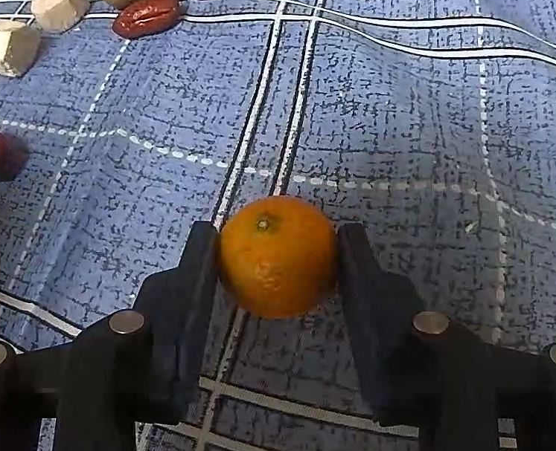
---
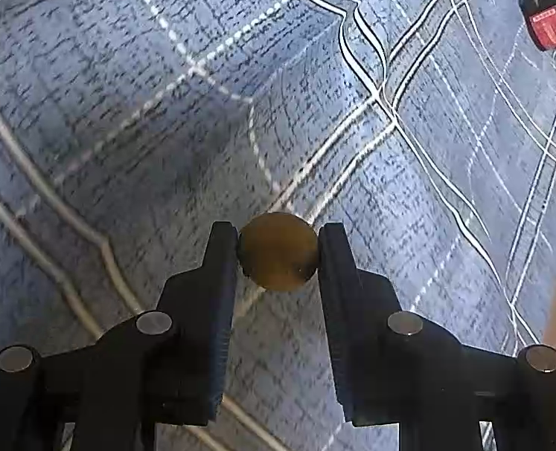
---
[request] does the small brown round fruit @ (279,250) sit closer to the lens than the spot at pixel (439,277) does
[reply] yes
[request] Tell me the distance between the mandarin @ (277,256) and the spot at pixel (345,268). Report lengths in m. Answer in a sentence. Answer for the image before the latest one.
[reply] The spot at pixel (345,268) lies at a distance from the mandarin @ (277,256) of about 0.016 metres.
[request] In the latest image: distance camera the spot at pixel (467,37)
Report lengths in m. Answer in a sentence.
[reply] Looking through the camera, the spot at pixel (467,37) is about 0.286 metres away.
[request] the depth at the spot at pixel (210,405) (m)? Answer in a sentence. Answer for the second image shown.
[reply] The estimated depth of the spot at pixel (210,405) from the camera is 0.073 metres.
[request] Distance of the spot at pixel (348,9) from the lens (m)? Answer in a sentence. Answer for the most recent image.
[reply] The depth at the spot at pixel (348,9) is 0.208 metres.
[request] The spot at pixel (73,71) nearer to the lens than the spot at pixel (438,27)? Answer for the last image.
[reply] yes
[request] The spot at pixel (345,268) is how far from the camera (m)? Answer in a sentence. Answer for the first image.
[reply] In camera coordinates, the spot at pixel (345,268) has a depth of 0.108 metres.
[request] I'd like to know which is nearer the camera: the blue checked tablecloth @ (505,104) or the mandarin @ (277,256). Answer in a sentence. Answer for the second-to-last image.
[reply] Depth-wise, of the blue checked tablecloth @ (505,104) and the mandarin @ (277,256), the nearer is the mandarin.
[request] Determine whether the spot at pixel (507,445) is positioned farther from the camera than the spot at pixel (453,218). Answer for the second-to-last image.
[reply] no
